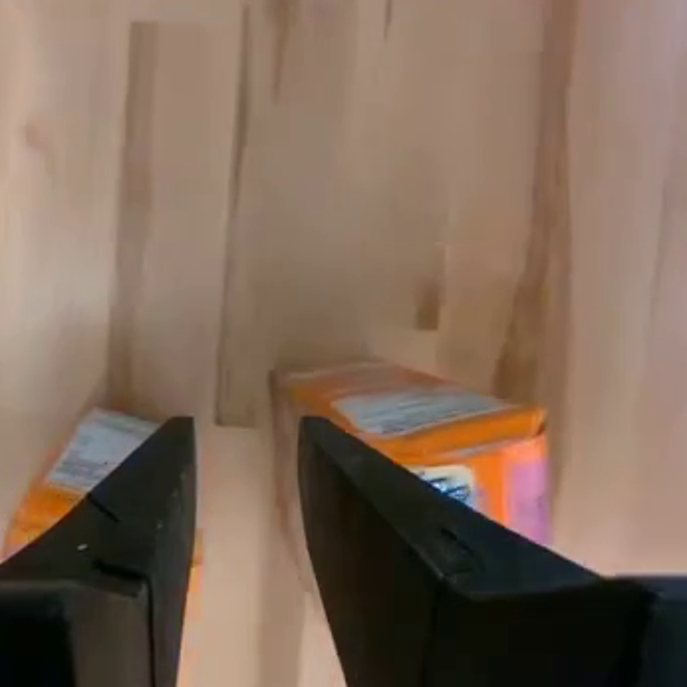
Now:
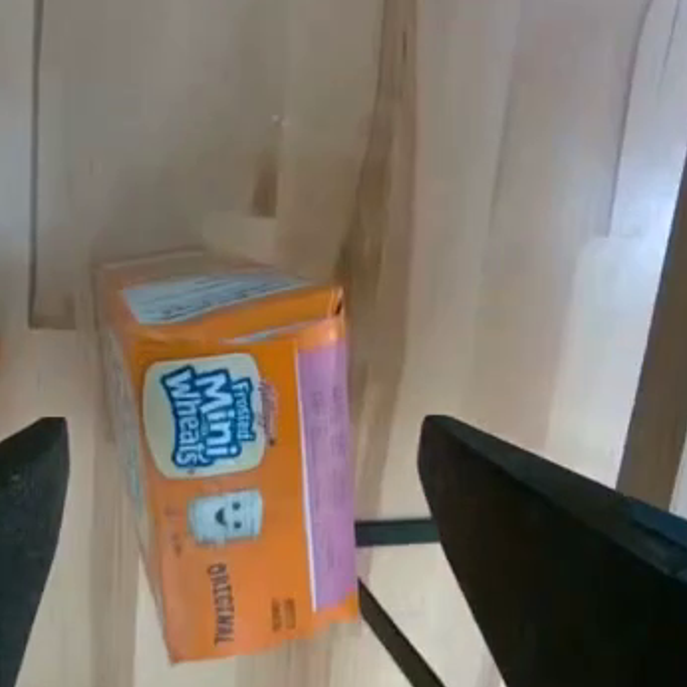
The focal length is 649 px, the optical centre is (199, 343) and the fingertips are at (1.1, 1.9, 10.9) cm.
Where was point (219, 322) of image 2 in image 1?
[436, 438]
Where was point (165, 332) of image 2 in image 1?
[389, 444]
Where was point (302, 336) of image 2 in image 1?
[510, 452]
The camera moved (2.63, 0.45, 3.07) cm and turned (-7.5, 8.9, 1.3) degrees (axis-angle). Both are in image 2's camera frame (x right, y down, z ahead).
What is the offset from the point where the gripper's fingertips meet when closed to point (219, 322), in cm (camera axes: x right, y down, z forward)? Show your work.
Same point in image 1: (436, 438)
Lens distortion: small
Corrected for the turn = (436, 438) rotated by (7.5, -8.9, -1.3) degrees = (326, 346)
Parallax in x = 326 - 219 = 107 px
Pixels from centre = 326 - 199 = 127 px
Depth = (focal length · move right - pixels from centre · move ahead) / parallax = (649 · 2.63 - 127 · 3.07) / 107 = (1706.87 - 389.89) / 107 = 1316.98 / 107 = 12.3 cm
Right of the camera = (x - centre x) · depth / focal length = (219 - 199) · 12.3 / 649 = 0.4 cm
Down from the camera = (y - centre y) · depth / focal length = (322 - 343) · 12.3 / 649 = -0.4 cm
From the fingertips = (right, down, depth) - fingertips = (0.4, -0.4, 12.3) - (1.1, 1.9, 10.9) = (-0.7, -2.3, 1.4) cm
Would closing now pinch that exact spot? no
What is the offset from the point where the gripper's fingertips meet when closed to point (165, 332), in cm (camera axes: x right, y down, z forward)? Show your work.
Same point in image 1: (389, 444)
Lens distortion: small
Corrected for the turn = (389, 444) rotated by (7.5, -8.9, -1.3) degrees = (283, 353)
Parallax in x = 283 - 165 = 118 px
Pixels from centre = 283 - 199 = 84 px
Depth = (focal length · move right - pixels from centre · move ahead) / parallax = (649 · 2.63 - 84 · 3.07) / 118 = (1706.87 - 257.88) / 118 = 1448.99 / 118 = 12.3 cm
Right of the camera = (x - centre x) · depth / focal length = (165 - 199) · 12.3 / 649 = -0.6 cm
Down from the camera = (y - centre y) · depth / focal length = (332 - 343) · 12.3 / 649 = -0.2 cm
From the fingertips = (right, down, depth) - fingertips = (-0.6, -0.2, 12.3) - (1.1, 1.9, 10.9) = (-1.7, -2.1, 1.4) cm
Would closing now pinch that exact spot? no
